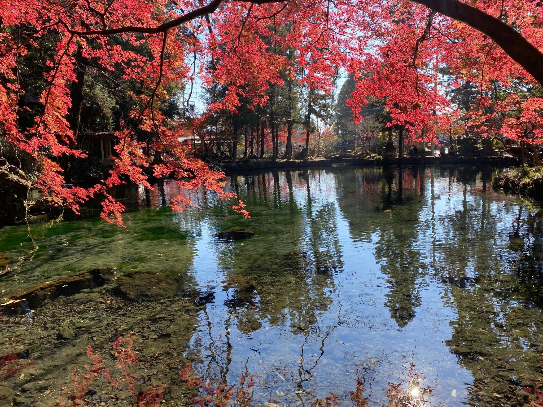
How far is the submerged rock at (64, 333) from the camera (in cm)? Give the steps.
Endpoints: (56, 334), (75, 332)
Real size ≈ 22.6 cm
Apparent size = sqrt((75 - 56)^2 + (334 - 332)^2) = 19 px
Focal length ≈ 350 px
Depth = focal length * real size / apparent size = 350 * 22.6 / 19 = 416.3 cm
